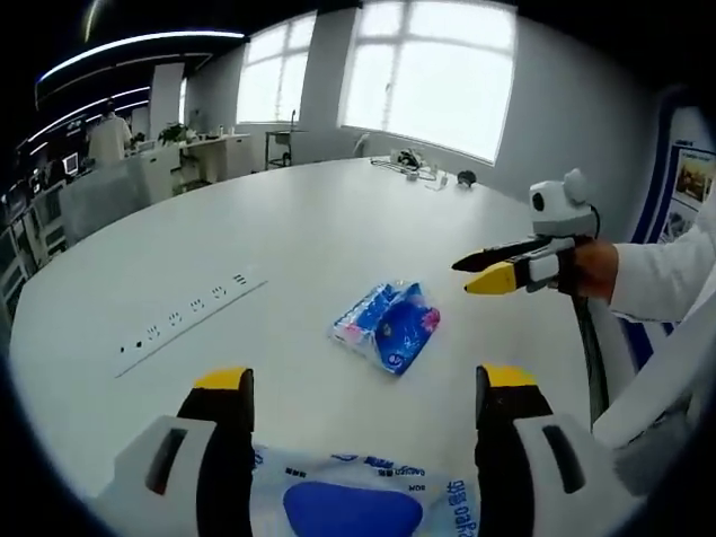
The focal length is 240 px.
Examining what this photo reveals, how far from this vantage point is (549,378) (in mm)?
245

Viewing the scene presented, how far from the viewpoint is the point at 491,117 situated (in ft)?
5.057

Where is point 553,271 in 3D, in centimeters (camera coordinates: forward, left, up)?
(17.2, -18.7, -0.3)

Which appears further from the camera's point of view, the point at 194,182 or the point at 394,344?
the point at 194,182

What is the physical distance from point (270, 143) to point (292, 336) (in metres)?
3.331

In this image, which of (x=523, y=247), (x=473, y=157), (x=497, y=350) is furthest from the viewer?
(x=473, y=157)

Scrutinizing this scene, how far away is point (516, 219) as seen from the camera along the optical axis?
0.907 m

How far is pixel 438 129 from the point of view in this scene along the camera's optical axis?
1884 millimetres

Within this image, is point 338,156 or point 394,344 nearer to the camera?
point 394,344

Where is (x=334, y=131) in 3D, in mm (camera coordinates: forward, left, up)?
(2452, 288, 1603)

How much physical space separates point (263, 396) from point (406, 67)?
2.674m

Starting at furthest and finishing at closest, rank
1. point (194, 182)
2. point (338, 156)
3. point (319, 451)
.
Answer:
point (194, 182) → point (338, 156) → point (319, 451)

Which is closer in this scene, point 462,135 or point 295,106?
point 462,135

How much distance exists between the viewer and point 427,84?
5.569ft

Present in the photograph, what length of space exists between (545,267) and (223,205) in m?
0.709

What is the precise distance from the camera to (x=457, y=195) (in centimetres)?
100.6

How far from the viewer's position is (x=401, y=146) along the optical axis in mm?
2098

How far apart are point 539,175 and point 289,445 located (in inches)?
88.76

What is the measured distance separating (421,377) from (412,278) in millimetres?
201

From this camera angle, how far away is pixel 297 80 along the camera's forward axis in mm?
2416

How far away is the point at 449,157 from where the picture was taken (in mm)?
1892

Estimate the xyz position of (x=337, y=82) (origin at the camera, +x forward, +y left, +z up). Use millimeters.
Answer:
(2121, 253, 2131)

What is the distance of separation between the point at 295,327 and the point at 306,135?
9.943 ft
